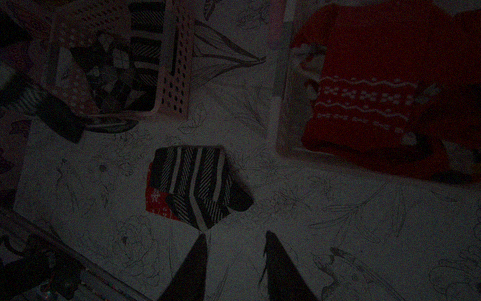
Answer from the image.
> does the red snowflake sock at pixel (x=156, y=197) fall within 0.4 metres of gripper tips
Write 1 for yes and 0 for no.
1
